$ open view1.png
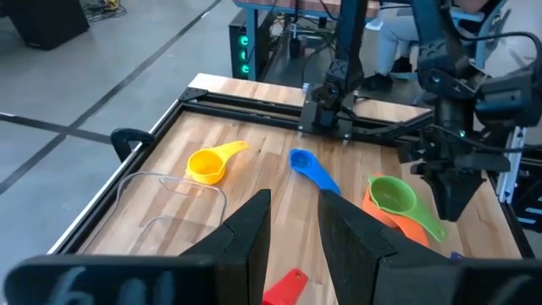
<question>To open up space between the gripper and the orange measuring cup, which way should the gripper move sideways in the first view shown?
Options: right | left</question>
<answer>left</answer>
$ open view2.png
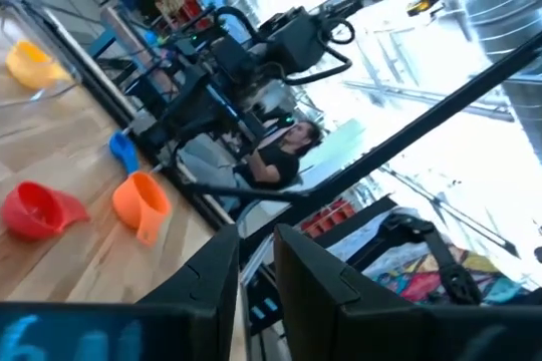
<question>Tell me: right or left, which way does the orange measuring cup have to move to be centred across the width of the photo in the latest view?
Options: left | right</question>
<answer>right</answer>
